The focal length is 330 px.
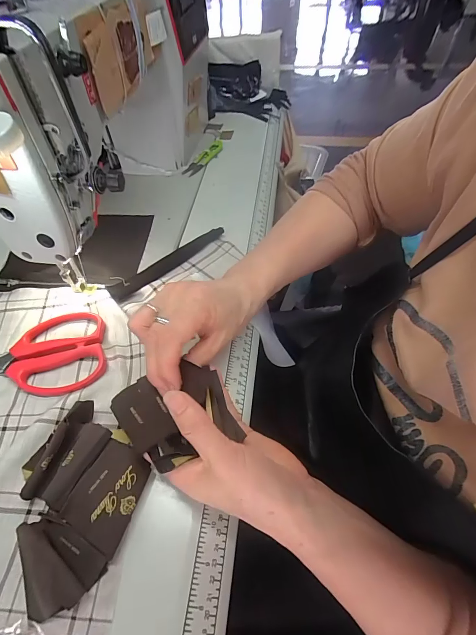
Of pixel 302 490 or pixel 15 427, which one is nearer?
pixel 302 490

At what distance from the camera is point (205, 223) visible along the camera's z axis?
18.22 inches

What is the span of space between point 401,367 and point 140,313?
20.8 centimetres

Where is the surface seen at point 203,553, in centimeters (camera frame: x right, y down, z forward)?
(-2.6, 17.4, 22.7)

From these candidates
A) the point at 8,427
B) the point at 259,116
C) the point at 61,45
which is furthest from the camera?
the point at 259,116

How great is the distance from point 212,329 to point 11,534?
22.1 cm

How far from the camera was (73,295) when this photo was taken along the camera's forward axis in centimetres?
37.6

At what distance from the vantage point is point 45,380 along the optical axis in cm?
31.3

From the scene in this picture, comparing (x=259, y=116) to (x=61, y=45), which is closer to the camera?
(x=61, y=45)

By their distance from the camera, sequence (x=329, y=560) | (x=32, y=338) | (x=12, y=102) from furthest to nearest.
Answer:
(x=32, y=338) > (x=12, y=102) > (x=329, y=560)

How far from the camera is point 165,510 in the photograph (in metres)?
0.236

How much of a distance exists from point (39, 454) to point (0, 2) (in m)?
0.387

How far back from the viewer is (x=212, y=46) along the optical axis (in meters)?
0.681

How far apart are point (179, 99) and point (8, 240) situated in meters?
0.317

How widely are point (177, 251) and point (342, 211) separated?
7.89 inches

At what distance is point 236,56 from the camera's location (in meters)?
0.689

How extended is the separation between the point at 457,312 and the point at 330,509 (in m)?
0.153

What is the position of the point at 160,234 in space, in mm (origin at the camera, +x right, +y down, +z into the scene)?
(-107, -111, 449)

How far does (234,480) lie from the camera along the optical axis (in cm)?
19.3

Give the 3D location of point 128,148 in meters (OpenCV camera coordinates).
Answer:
(-0.166, -0.251, 0.503)

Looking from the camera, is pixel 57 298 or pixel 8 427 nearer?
pixel 8 427

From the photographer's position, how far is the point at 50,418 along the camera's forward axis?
278mm

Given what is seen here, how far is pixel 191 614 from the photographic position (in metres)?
0.204
